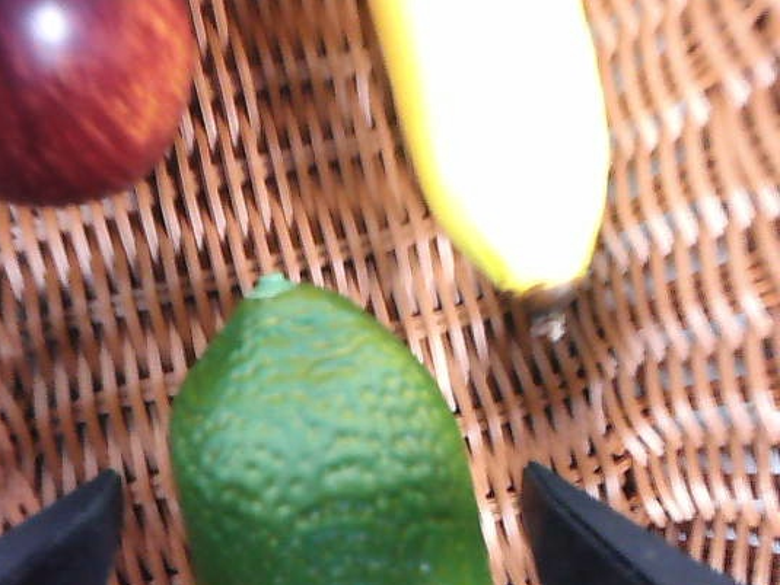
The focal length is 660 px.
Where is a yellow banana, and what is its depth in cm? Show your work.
Pixel: (490, 56)
Edges: (409, 146), (603, 99)
Span in pixels = sqrt((603 - 409)^2 + (146 - 99)^2) = 200 px
Physical span: about 3.8 cm
Distance from the camera = focal length * physical span / span in pixels = 660 * 3.8 / 200 = 12.5 cm
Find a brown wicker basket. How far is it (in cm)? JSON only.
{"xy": [26, 340], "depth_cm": 15.4}
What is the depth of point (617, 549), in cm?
8.9
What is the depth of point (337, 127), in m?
0.16
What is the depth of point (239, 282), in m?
0.16
